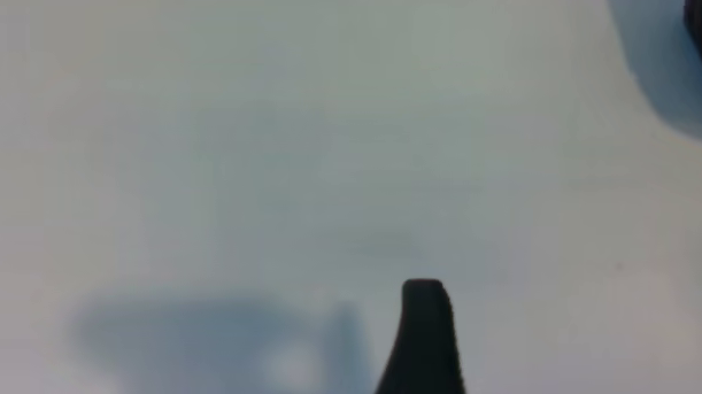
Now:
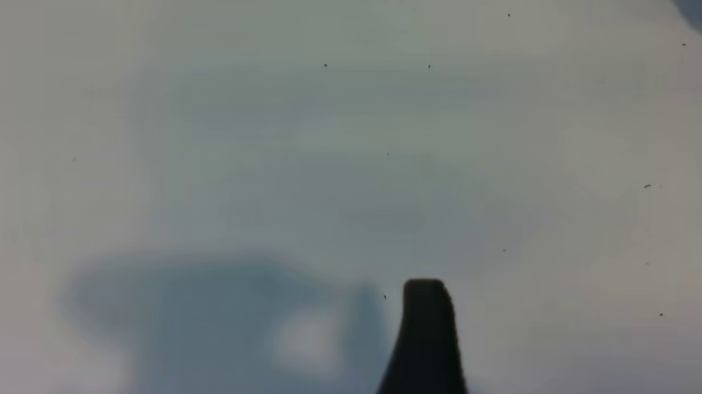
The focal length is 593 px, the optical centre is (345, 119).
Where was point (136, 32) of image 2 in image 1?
[159, 132]
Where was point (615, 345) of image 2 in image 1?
out of view
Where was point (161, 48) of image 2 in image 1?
[181, 147]
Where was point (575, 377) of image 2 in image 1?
out of view
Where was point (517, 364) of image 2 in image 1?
out of view
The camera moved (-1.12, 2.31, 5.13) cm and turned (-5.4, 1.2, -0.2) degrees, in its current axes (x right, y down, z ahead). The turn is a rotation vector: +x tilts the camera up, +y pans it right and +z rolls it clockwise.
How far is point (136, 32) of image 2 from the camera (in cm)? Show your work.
In image 1: (159, 132)
Lens distortion: small
With the camera's turn undone = (159, 132) rotated by (5.4, -1.2, 0.2) degrees = (145, 75)
Shift in y = 75 - 32 = 43 px
Pixels from centre = 75 - 119 = -44 px
Depth = (focal length * move down - pixels from centre * move ahead) / shift = (593 * 2.31 - (-44) * 5.13) / 43 = (1369.83 - (-225.72)) / 43 = 1595.55 / 43 = 37.1 cm
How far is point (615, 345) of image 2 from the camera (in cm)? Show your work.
In image 1: out of view, so can't triangulate
Depth by eye ≈ 29.6 cm
